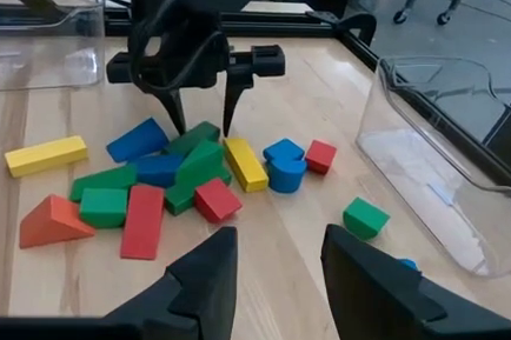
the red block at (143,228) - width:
3.0 cm
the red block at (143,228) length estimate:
6.5 cm
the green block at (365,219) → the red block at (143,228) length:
20.8 cm
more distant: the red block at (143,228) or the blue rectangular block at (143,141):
the blue rectangular block
